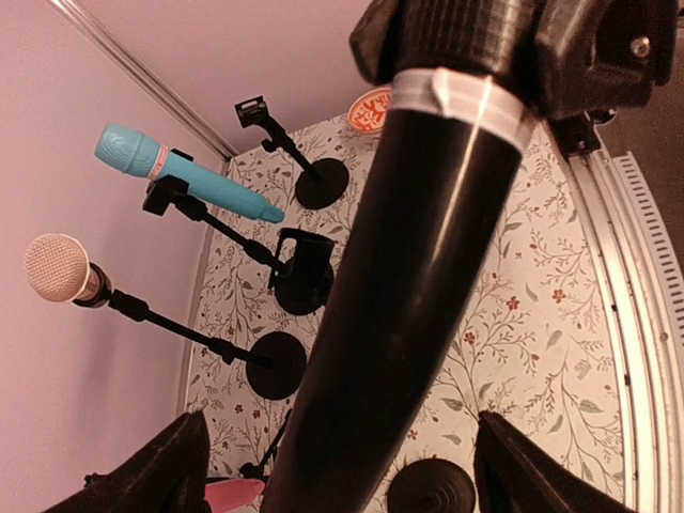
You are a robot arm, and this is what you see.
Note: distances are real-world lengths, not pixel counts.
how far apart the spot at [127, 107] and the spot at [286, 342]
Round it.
Close to 60 cm.
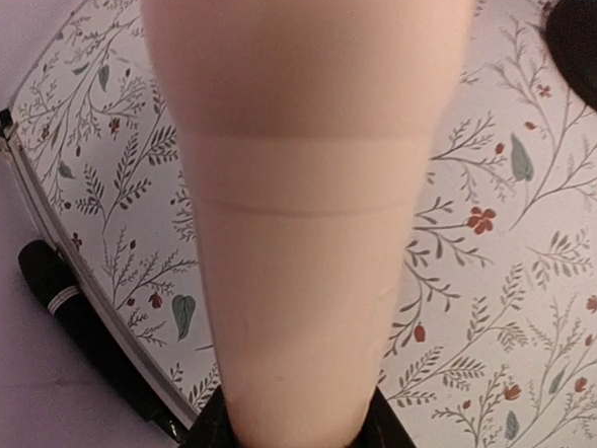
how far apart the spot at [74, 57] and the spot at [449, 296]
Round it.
Close to 41 cm.
